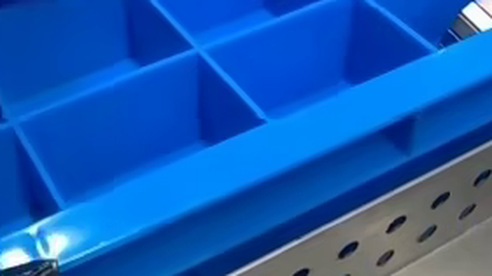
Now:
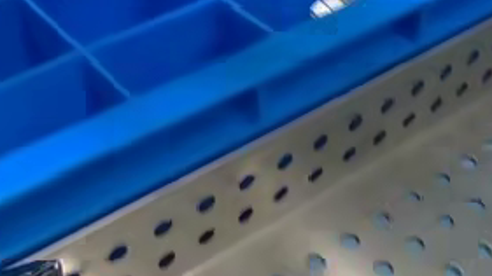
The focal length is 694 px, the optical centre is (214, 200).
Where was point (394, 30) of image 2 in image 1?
out of view
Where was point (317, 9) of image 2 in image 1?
[474, 15]
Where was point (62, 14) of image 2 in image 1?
[173, 1]
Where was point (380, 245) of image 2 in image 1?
out of view
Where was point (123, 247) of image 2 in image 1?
out of view
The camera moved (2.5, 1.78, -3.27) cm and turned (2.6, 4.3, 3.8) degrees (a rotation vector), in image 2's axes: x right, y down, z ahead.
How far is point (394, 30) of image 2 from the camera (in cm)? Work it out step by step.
In image 1: out of view, so can't triangulate
Depth ≈ 24.8 cm
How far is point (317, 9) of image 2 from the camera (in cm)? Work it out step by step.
In image 1: (474, 15)
Lens distortion: small
Corrected for the turn = (474, 15) rotated by (-2.6, -4.3, -3.8) degrees = (402, 38)
Disparity in x = 402 - 317 = 85 px
Pixels from centre = 402 - 214 = 188 px
Depth = (focal length × move right - pixels from centre × move ahead) / disparity = (694 × 2.5 - 188 × (-3.27)) / 85 = (1735 - (-614.76)) / 85 = 2349.76 / 85 = 27.6 cm
